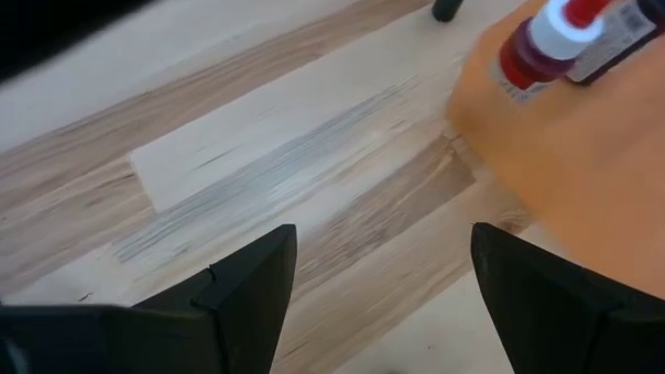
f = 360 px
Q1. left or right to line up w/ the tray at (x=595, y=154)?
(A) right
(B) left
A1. (A)

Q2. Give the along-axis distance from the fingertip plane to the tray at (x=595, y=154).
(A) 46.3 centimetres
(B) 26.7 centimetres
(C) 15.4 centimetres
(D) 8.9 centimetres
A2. (C)

